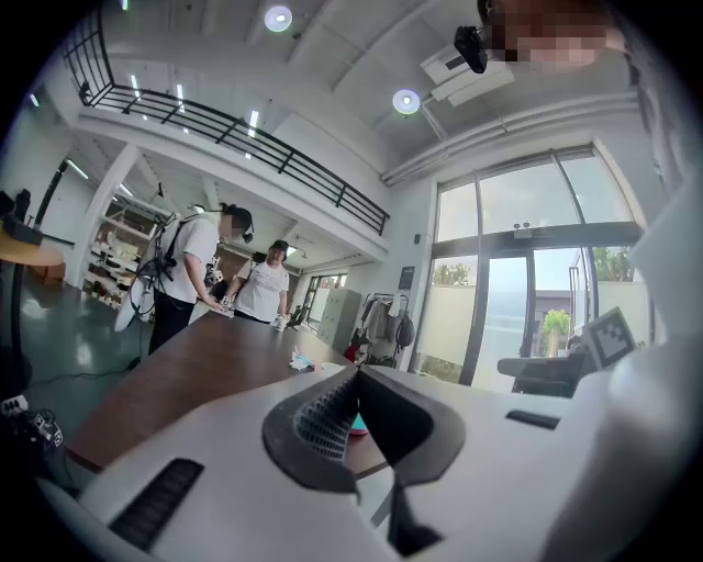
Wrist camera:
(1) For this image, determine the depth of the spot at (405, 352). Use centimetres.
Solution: 260.0 centimetres
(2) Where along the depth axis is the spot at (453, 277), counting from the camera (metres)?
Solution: 2.686 metres
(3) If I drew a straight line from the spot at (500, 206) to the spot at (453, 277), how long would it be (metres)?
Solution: 1.552 metres
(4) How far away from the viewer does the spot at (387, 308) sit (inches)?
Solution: 111.9 inches
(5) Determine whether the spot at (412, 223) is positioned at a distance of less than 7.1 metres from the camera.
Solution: Yes
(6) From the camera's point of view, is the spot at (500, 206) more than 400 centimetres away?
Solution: No
